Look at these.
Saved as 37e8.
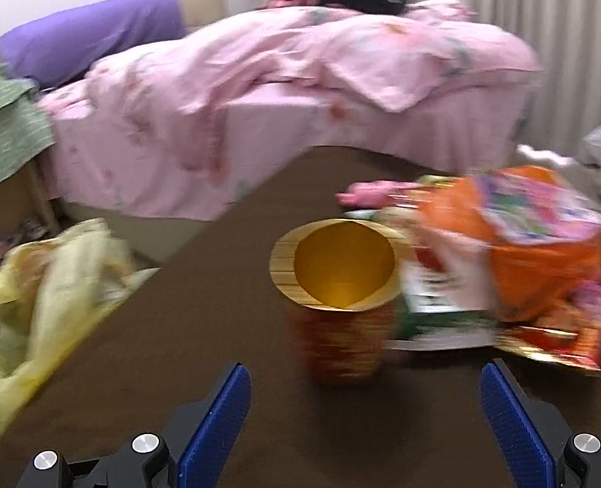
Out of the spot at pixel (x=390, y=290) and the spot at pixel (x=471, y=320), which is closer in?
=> the spot at pixel (x=390, y=290)
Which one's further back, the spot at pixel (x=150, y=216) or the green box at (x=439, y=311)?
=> the spot at pixel (x=150, y=216)
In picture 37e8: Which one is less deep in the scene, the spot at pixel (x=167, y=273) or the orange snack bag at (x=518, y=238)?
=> the orange snack bag at (x=518, y=238)
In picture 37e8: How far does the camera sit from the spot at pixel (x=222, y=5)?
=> approx. 229.3 cm
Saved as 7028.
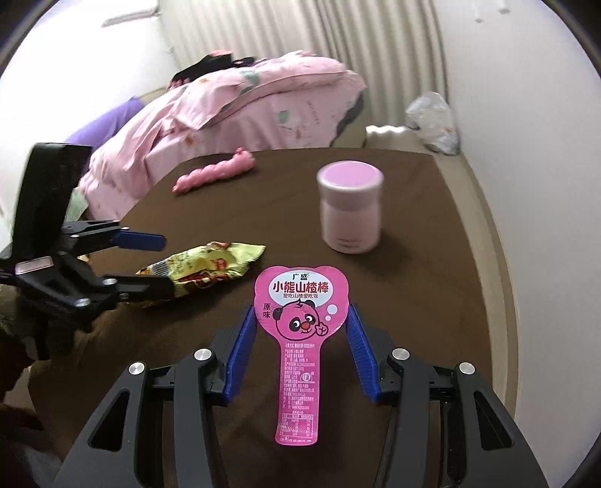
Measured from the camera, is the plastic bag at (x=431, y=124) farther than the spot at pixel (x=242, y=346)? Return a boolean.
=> true
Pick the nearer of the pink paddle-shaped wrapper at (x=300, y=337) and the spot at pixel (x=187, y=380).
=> the spot at pixel (x=187, y=380)
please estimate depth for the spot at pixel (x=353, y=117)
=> approx. 112.4 cm
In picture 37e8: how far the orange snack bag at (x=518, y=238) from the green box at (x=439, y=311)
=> approx. 6.9 cm
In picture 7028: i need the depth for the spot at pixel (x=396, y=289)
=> approx. 16.8 cm
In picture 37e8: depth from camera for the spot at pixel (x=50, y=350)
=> approx. 23.8 cm
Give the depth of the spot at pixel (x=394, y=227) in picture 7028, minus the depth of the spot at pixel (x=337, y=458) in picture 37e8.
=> 3.1 cm
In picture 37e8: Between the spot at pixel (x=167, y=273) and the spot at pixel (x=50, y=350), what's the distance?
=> approx. 12.6 cm
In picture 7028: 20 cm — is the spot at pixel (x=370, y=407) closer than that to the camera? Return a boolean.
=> true
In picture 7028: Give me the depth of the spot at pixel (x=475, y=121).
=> approx. 84.5 cm
